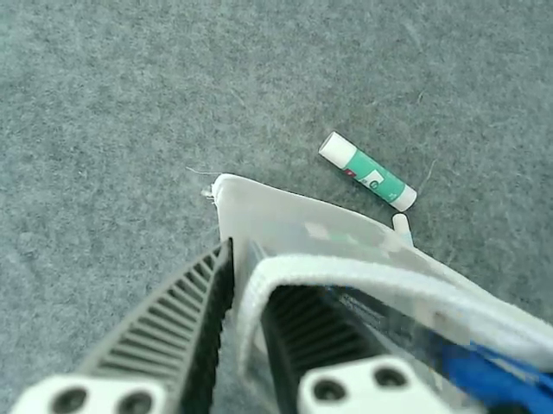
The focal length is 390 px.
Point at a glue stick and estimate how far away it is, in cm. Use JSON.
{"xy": [337, 148], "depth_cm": 26.8}
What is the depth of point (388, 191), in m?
0.278
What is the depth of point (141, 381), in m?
0.073
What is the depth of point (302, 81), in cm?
27.9
